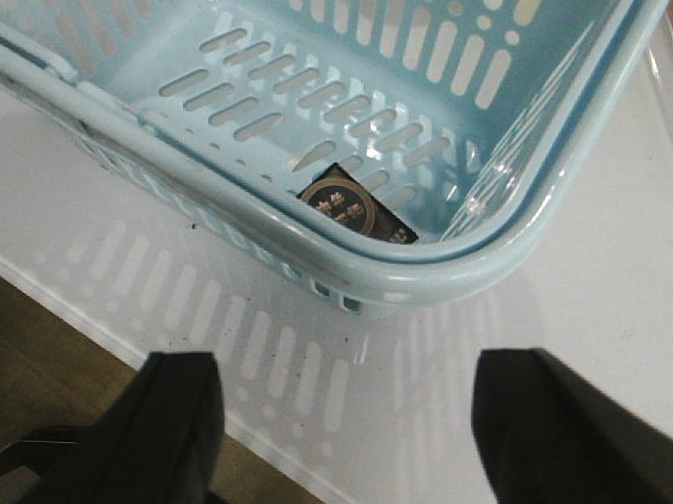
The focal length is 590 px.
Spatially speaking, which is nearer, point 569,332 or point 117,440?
point 117,440

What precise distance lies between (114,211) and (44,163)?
0.205 ft

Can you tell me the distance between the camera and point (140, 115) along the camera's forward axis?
0.678 feet

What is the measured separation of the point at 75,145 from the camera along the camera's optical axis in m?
0.41

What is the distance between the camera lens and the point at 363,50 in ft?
1.37

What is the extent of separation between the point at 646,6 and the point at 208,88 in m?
0.29

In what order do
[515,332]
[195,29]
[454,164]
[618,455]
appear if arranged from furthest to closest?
[195,29], [454,164], [515,332], [618,455]

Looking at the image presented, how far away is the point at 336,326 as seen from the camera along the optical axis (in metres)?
0.37

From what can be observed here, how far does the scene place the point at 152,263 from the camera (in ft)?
1.25

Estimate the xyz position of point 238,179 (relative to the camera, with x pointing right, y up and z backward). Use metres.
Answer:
(-0.033, 0.025, -0.200)

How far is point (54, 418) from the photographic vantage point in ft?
3.40

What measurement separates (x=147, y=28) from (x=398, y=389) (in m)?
0.30

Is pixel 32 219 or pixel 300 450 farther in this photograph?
pixel 32 219

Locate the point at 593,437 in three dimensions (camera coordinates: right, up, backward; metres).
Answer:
(0.036, -0.026, -0.084)

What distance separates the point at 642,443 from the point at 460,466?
11.29 inches

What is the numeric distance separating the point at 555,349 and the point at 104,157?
0.31m

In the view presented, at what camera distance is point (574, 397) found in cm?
9.1

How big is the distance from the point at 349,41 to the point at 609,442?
1.258ft

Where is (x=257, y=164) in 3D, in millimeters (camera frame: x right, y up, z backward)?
(-54, 60, -402)

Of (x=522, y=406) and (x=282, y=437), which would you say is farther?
(x=282, y=437)

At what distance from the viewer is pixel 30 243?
38.3 centimetres

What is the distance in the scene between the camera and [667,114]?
43.7 cm

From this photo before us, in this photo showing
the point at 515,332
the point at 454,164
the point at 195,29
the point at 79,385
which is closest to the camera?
the point at 515,332
